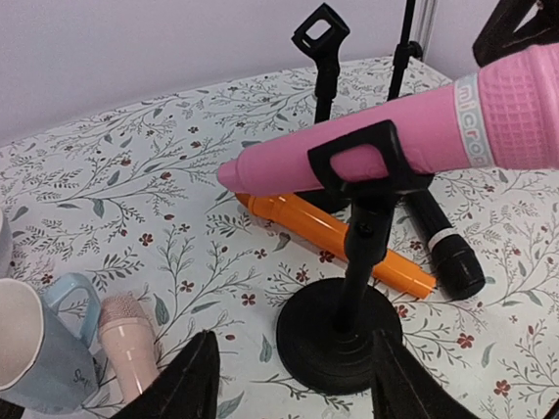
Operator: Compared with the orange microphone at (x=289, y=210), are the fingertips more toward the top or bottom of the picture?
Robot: The fingertips are closer to the bottom edge than the orange microphone at (x=289, y=210).
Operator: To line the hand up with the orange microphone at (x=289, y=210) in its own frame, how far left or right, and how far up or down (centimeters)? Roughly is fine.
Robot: It's 1 centimeter to the left and 9 centimeters down.
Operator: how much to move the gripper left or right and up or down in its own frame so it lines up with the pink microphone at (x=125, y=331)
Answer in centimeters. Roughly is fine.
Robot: To center the pink microphone at (x=125, y=331) on the tool axis, the gripper moves 13 centimeters to the left and 12 centimeters down.
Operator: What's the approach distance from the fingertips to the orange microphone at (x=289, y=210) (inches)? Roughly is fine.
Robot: Around 9 inches forward.
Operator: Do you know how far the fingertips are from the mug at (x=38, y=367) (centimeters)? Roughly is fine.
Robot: I estimate 17 centimeters.
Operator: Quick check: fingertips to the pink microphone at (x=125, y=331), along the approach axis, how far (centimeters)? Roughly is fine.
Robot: 9 centimeters from the fingertips.
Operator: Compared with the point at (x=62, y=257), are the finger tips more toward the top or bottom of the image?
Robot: The finger tips are nearer the bottom of the image than the point at (x=62, y=257).
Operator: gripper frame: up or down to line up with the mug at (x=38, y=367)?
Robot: For pointing at the mug at (x=38, y=367), the required vertical shift in the tool frame is down.
